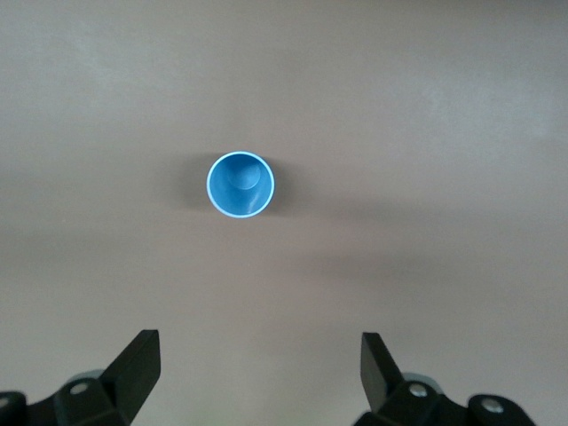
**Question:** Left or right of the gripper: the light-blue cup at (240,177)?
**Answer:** left

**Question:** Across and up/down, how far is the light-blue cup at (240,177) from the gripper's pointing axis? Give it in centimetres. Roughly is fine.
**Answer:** left: 5 centimetres and up: 7 centimetres

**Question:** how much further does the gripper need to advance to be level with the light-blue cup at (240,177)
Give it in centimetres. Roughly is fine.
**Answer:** 35 centimetres

